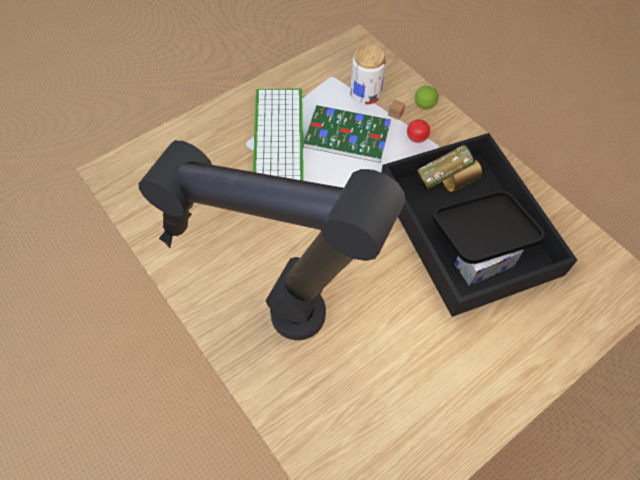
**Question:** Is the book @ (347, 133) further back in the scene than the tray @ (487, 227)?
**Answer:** yes

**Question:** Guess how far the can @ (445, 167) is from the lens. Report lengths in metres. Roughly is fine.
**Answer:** 1.4 m

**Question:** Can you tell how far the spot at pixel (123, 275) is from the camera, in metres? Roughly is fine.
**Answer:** 2.1 m

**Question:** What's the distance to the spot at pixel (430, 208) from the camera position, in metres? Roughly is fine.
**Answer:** 1.5 m

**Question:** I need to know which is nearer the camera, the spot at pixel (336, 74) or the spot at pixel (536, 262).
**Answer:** the spot at pixel (536, 262)

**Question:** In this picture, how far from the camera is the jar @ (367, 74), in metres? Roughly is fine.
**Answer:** 1.6 m

